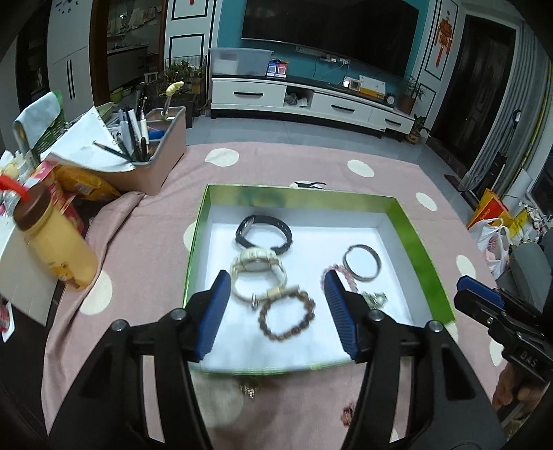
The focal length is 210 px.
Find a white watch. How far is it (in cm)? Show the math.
Pixel: (256, 258)
Endpoints: (241, 252), (271, 299)
Apparent span = √((271 − 241)² + (299 − 252)²) = 56 px
Real span ≈ 6.1 cm
Depth = focal length × real span / apparent span = 210 × 6.1 / 56 = 22.9 cm
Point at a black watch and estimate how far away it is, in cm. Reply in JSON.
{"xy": [252, 219], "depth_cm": 27.6}
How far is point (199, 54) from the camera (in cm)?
135.4
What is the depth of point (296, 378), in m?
0.17
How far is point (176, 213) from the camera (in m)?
0.30
